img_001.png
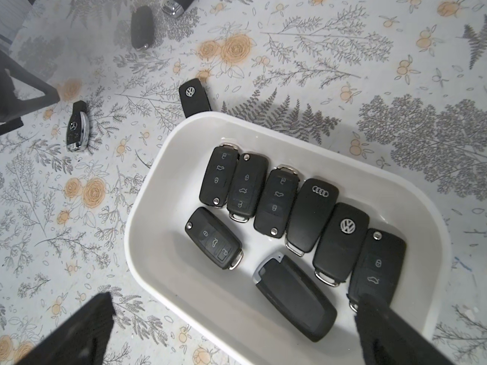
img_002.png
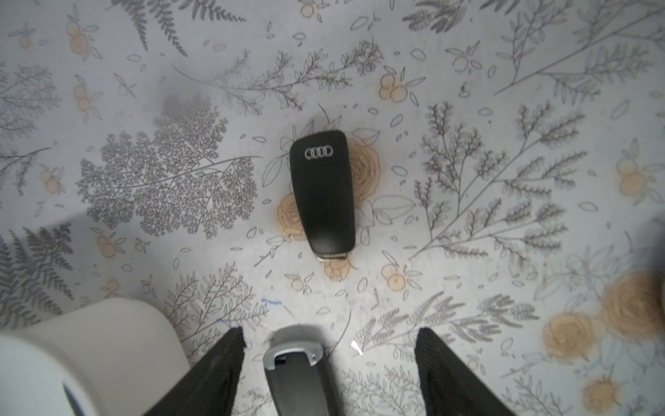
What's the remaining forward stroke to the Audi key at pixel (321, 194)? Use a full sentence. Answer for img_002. Only counting the approach direction, the Audi key at pixel (321, 194) is forward of the fingertip plane by 0.056 m.
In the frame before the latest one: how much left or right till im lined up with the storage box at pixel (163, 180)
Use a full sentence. In the left-right direction, the storage box at pixel (163, 180) is displaced from the claw by 0.076 m left.
